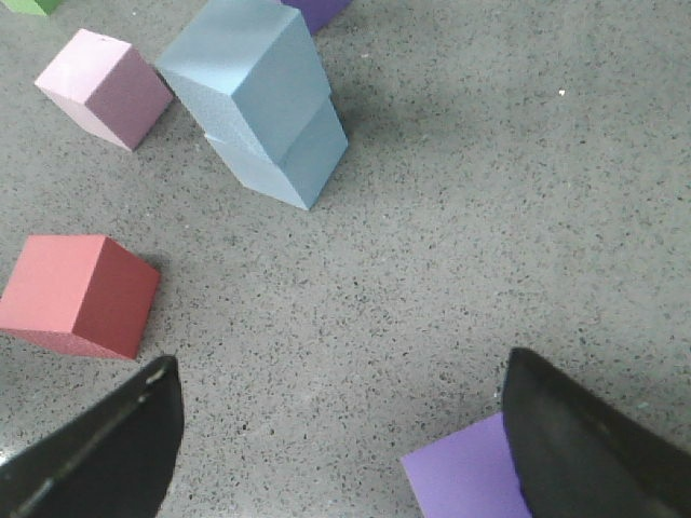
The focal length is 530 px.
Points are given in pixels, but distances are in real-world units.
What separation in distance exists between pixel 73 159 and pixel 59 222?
0.202ft

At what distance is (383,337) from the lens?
31.5 cm

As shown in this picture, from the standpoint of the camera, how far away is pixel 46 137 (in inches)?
18.61

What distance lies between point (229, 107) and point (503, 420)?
21.4 cm

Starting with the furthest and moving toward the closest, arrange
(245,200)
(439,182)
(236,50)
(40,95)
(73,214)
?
(40,95)
(73,214)
(245,200)
(439,182)
(236,50)

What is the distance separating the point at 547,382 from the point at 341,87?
13.69 inches

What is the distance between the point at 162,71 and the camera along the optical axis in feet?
0.95

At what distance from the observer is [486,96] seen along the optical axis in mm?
372

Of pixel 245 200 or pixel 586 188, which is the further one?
pixel 245 200

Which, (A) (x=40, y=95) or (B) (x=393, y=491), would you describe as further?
(A) (x=40, y=95)

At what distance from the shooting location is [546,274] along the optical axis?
1.005 ft

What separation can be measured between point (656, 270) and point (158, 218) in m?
0.33

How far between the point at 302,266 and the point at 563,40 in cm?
24.1

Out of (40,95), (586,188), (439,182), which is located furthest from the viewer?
(40,95)

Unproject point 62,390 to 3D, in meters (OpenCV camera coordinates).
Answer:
(-0.186, 0.095, 0.356)

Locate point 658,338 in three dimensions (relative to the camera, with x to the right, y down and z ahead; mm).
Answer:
(163, 47, 278)

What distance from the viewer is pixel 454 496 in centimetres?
21.5

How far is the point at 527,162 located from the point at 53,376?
34.4 cm

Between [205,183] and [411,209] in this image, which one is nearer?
[411,209]

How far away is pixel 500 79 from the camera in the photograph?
375 mm

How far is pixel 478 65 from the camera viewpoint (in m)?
0.39

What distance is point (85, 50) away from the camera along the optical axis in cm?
41.1

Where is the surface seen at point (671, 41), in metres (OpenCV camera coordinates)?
(0.217, -0.135, 0.353)
